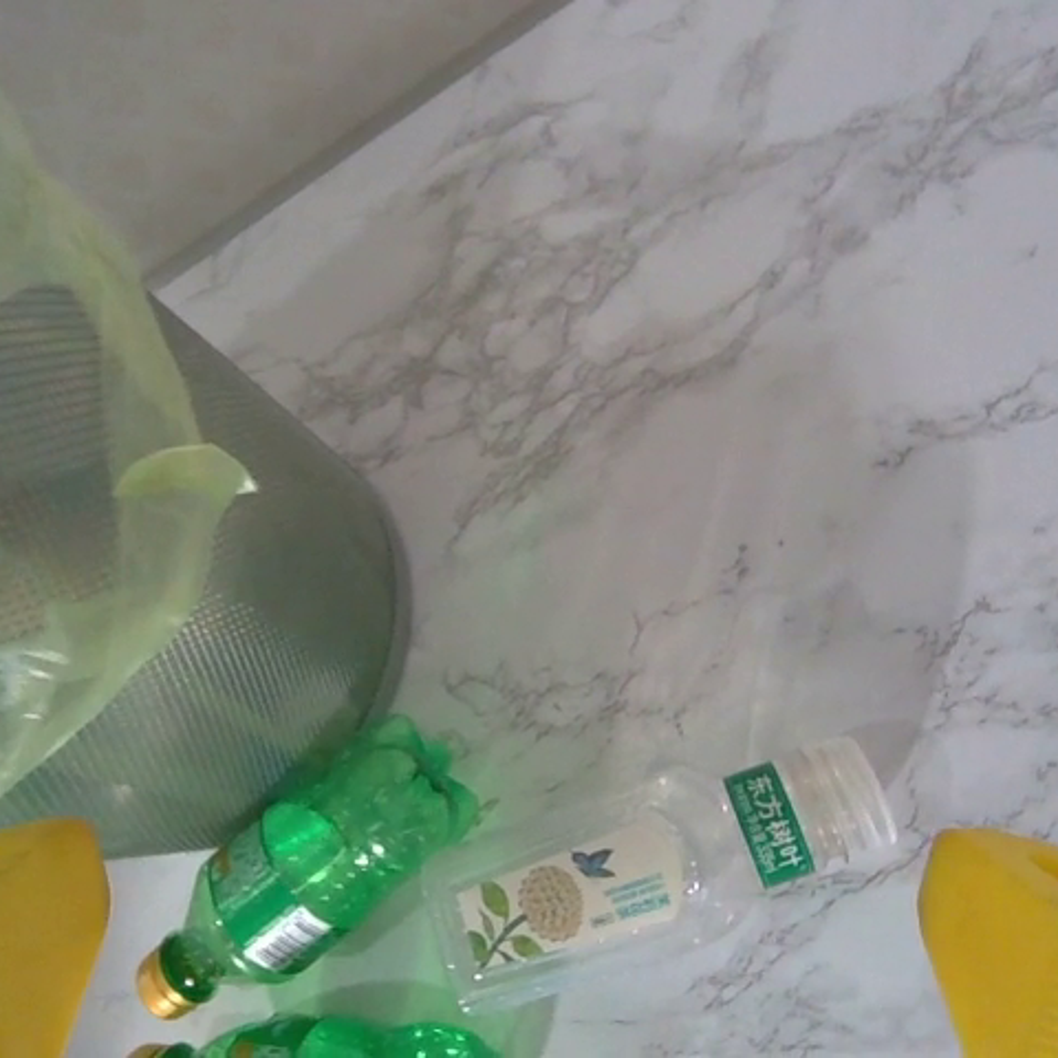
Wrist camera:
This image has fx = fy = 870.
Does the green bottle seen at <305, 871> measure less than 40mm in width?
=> no
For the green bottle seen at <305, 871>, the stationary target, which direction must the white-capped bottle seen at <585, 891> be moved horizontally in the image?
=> left
